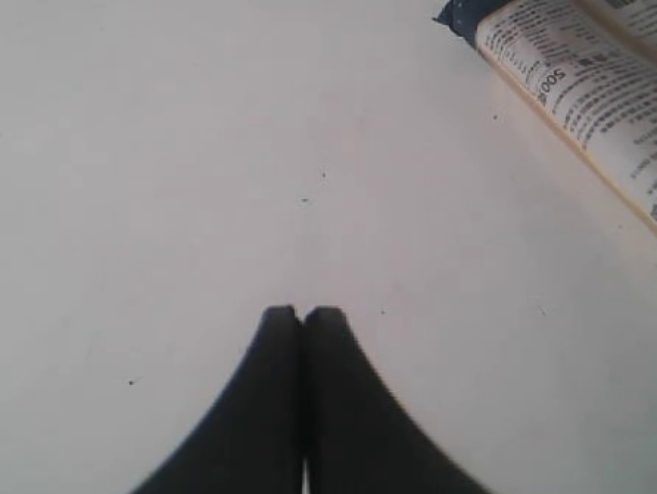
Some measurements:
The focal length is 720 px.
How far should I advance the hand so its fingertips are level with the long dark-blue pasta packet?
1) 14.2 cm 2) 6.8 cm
1

